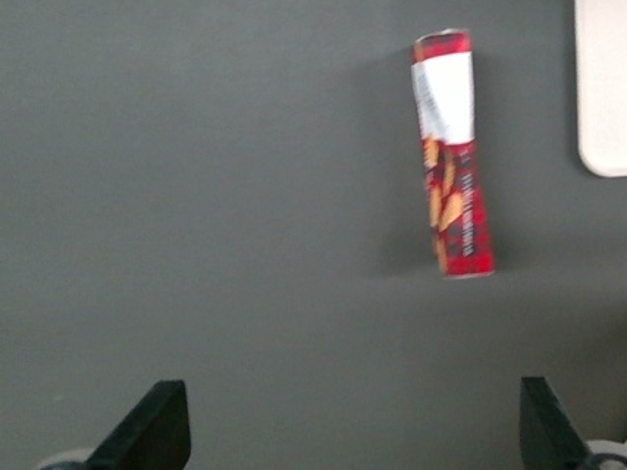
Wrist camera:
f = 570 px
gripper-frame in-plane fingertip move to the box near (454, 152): 67 mm to the right, 40 mm up
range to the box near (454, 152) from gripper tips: 337 mm
